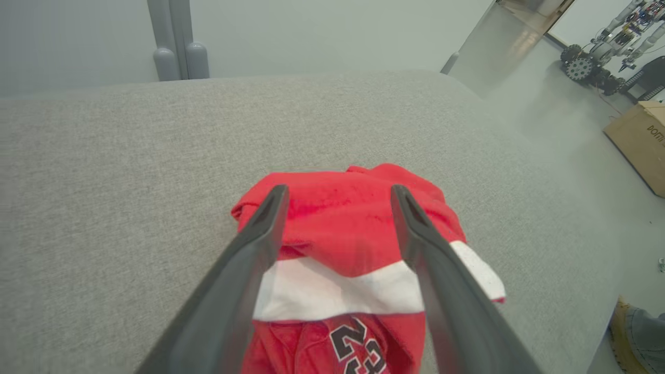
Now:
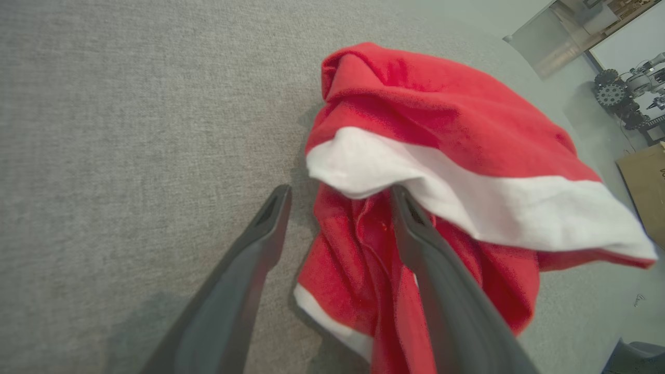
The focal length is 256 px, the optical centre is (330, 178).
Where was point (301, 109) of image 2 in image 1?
[237, 225]
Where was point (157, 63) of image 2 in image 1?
[125, 226]
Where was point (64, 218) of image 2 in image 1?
[81, 360]
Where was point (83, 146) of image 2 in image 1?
[85, 306]
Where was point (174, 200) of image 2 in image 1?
[148, 328]
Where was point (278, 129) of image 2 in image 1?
[220, 248]
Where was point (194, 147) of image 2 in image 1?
[158, 284]
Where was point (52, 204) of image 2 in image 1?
[72, 352]
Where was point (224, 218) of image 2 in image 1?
hidden
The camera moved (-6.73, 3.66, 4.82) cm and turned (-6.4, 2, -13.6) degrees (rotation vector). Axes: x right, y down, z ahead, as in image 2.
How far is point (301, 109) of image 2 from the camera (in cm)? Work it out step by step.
Match in image 1: (237, 225)
Lens distortion: small
Without the rotation = (237, 225) rotated by (6.4, -2, 13.6) degrees = (223, 172)
Parallax in x = 223 - 301 = -78 px
Pixels from centre = 223 - 330 = -107 px
Depth = (focal length · move right - pixels from centre · move ahead) / parallax = (256 · (-6.73) - (-107) · 4.82) / (-78) = (-1722.88 - (-515.74)) / (-78) = -1207.14 / (-78) = 15.5 cm
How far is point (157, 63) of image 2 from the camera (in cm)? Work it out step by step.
Match in image 1: (125, 226)
Lens distortion: small
Without the rotation = (125, 226) rotated by (6.4, -2, 13.6) degrees = (109, 147)
Parallax in y = 147 - 63 = 84 px
Pixels from centre = 147 - 178 = -31 px
Depth = (focal length · move down - pixels from centre · move ahead) / parallax = (256 · 3.66 - (-31) · 4.82) / 84 = (936.96 - (-149.42)) / 84 = 1086.38 / 84 = 12.9 cm
